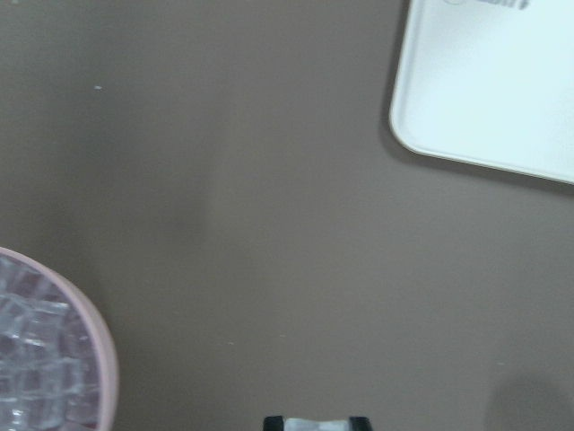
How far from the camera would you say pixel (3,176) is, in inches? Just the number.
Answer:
13.8
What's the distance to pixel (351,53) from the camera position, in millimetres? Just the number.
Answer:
386
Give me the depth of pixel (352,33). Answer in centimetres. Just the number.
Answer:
38.9
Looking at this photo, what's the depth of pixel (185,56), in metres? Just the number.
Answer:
0.377
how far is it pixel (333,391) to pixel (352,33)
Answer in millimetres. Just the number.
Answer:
318
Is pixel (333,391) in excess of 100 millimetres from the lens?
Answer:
yes
